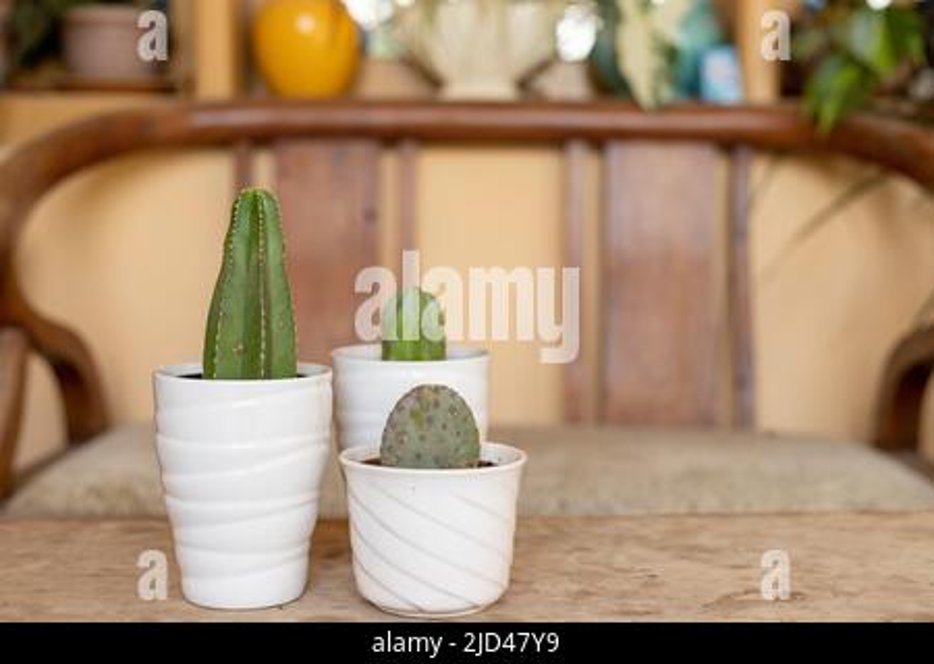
* **measured distance the round green cactus near <430, 432> to the tall columnar cactus near <252, 297> (cm):** 11.9
* **the white ceramic pot near <241, 480> depth (from camera) (cm):** 94.9
* **estimated depth of the tall columnar cactus near <252, 297> (cm):** 95.6
* **the round green cactus near <430, 432> z-depth (cm):** 95.4
